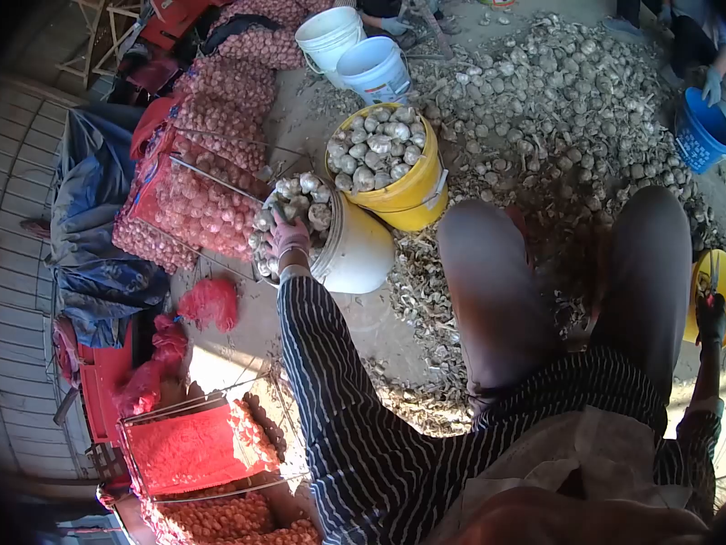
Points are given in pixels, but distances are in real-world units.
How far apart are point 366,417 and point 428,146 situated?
0.574 metres

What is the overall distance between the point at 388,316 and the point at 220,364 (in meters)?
1.029

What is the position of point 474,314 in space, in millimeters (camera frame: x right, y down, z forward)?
(170, 65, 400)

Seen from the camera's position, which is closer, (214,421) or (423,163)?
(423,163)

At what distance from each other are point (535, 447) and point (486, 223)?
0.291m

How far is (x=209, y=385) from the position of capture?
1.379 meters

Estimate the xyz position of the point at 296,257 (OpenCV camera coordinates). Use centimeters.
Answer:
(-12.8, -2.8, 52.6)

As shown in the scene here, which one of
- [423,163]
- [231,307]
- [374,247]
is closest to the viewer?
[423,163]

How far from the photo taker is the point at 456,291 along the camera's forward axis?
0.413m

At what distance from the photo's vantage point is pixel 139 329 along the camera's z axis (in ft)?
6.147

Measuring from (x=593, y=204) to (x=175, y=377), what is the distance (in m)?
2.331

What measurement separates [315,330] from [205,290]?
50.03 inches

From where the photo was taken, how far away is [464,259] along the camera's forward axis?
1.258ft

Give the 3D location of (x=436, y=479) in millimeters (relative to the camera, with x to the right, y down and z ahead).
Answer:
(69, 203, 210)

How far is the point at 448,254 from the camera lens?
40.2 centimetres

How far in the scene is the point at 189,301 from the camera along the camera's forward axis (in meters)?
1.399

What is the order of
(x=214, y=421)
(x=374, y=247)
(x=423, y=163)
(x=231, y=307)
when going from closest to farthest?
(x=423, y=163)
(x=374, y=247)
(x=214, y=421)
(x=231, y=307)

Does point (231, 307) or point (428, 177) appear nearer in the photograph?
point (428, 177)

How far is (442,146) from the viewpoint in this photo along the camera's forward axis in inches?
35.41

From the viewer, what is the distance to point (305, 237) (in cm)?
56.6

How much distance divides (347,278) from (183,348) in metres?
1.462

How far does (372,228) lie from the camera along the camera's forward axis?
79.5 cm

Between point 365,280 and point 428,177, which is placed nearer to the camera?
point 428,177
